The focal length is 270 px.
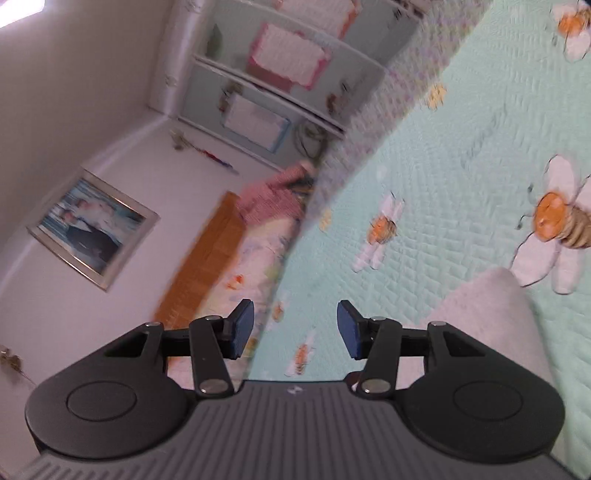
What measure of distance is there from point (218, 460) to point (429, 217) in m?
0.423

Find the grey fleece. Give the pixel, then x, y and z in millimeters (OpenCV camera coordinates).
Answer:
(491,318), at (150, 59, 170)

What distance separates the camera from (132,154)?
207.6 cm

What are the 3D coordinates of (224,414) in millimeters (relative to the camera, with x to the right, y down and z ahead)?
(-16, 37, 49)

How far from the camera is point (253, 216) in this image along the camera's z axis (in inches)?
60.84

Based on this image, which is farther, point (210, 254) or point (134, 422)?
point (210, 254)

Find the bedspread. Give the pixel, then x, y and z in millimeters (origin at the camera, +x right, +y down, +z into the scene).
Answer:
[461,177], at (241, -96, 349)

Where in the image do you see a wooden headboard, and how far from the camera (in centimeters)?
[207,255], 176.1 centimeters

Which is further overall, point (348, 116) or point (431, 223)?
point (348, 116)

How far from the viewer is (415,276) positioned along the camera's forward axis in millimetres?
361

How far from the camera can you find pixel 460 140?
0.384 meters

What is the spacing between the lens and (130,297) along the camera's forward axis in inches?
60.89

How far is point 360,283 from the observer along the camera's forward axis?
511mm

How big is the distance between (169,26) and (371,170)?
2506mm

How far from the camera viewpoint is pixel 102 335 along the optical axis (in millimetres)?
1343

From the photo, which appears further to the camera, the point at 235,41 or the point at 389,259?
the point at 235,41

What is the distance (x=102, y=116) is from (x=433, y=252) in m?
2.632

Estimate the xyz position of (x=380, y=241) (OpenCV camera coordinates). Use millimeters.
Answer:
(159, -1, 519)

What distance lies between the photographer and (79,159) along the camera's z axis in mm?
1730

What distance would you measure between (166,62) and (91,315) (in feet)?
7.718
